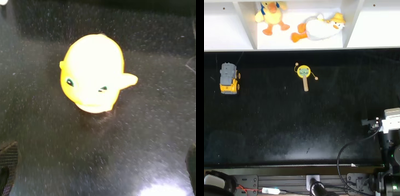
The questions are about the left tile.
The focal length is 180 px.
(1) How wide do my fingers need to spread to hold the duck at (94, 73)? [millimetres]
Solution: 67 mm
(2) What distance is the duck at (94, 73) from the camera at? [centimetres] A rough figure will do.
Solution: 15 cm
